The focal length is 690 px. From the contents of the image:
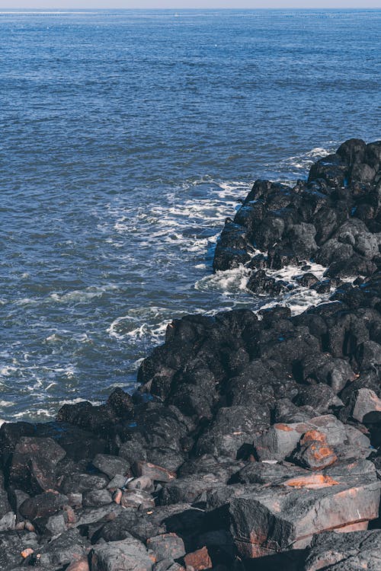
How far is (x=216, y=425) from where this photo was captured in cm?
1983

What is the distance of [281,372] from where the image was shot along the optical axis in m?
23.2

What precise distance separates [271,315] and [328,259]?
7.37 metres

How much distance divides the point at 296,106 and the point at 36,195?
3613 cm

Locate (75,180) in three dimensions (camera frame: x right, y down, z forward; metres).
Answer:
(-7.74, -7.08, 46.50)

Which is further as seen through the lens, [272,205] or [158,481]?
[272,205]

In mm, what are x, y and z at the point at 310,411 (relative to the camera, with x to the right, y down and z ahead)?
(3538, 3718, 20438)

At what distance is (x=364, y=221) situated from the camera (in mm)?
35031

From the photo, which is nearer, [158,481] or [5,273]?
[158,481]

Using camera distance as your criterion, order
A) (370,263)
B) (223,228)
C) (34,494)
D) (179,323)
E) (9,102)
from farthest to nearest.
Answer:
(9,102) → (223,228) → (370,263) → (179,323) → (34,494)

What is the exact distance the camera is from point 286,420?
64.6ft

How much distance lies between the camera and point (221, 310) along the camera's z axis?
29562 millimetres

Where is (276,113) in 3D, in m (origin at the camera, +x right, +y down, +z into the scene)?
(8.33, -16.62, 66.75)

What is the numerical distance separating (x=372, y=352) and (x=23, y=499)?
12.3m

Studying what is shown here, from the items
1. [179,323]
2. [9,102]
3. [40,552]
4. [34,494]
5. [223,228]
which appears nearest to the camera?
[40,552]

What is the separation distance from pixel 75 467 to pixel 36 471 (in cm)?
113

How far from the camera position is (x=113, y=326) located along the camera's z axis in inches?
1114

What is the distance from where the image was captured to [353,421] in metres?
20.4

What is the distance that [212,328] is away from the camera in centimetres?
2545

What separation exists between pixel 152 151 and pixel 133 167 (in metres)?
4.47

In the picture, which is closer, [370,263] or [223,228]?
[370,263]

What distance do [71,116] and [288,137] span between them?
21311 mm

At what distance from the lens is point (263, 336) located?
24797mm
